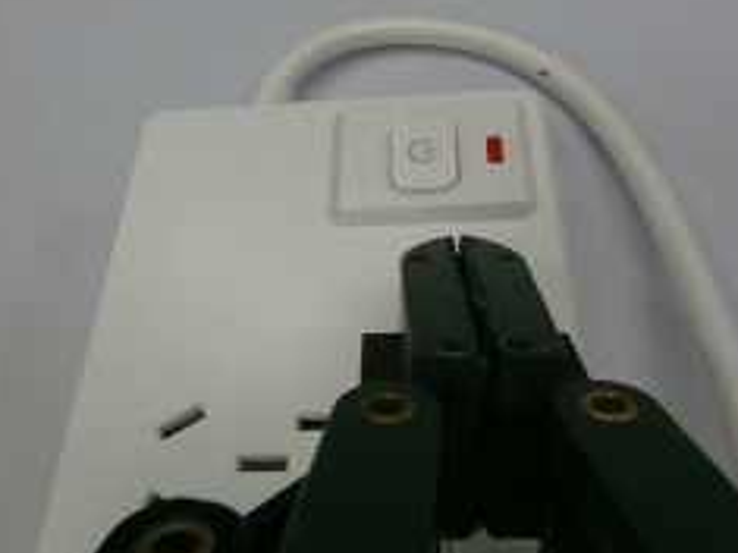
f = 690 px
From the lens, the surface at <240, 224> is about 130mm away.
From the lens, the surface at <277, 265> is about 124mm away.
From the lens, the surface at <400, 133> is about 134mm away.
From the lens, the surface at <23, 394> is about 145mm away.
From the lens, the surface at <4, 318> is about 155mm away.
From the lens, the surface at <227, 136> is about 142mm away.
